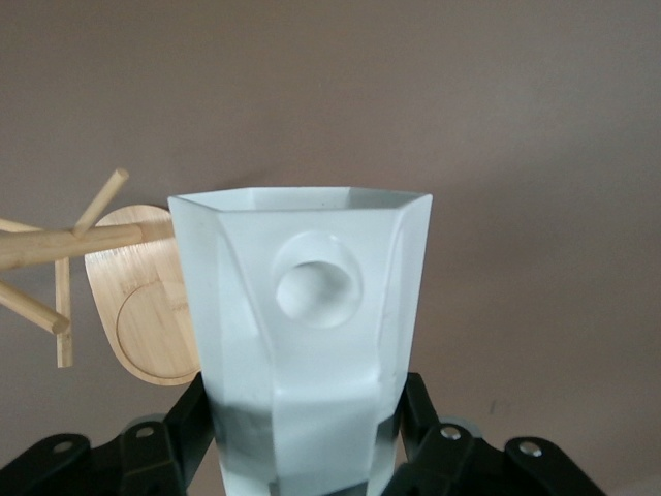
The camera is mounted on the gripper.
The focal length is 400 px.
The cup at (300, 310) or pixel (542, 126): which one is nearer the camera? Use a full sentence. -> Between the cup at (300, 310) and pixel (542, 126), the one closer to the camera is the cup at (300, 310).
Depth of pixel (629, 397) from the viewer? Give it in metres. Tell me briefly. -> Along the camera's viewing axis, pixel (629, 397) is 0.536 m out.
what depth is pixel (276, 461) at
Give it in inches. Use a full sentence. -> Relative to the camera, pixel (276, 461) sits at a depth of 5.0 in.
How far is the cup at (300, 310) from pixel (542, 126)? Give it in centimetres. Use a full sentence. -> Pixel (542, 126) lies at a distance from the cup at (300, 310) of about 49.2 cm.
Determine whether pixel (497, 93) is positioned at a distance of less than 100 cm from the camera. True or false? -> True
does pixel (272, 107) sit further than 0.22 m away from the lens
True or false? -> True
